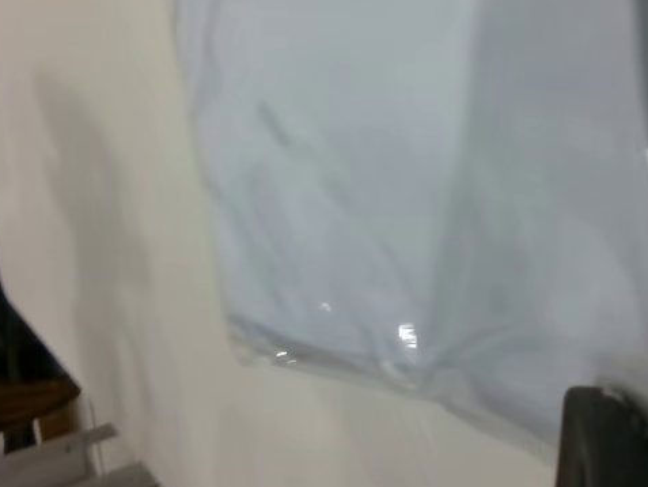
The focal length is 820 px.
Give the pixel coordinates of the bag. 393,133
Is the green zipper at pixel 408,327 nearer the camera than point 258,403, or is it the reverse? No green zipper in view.
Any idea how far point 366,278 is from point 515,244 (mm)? 62
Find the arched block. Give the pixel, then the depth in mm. Can't see any arched block.
